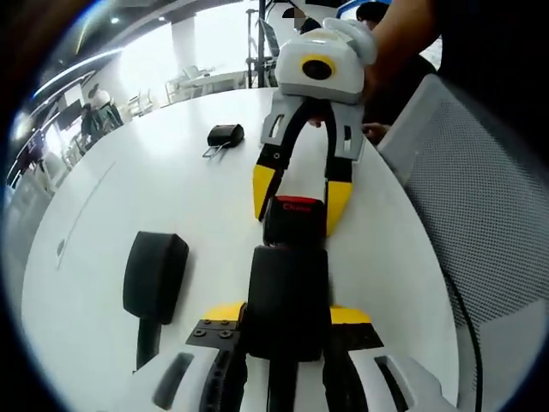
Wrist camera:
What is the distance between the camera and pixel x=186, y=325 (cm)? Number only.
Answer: 10.9
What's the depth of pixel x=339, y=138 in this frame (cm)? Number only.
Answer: 14.8
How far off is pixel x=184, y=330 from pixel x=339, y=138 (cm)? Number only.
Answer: 20.9
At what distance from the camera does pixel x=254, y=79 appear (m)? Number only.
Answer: 1.417
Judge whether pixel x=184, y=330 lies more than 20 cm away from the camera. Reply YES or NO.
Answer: NO
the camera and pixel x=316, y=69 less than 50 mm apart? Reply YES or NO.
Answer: NO
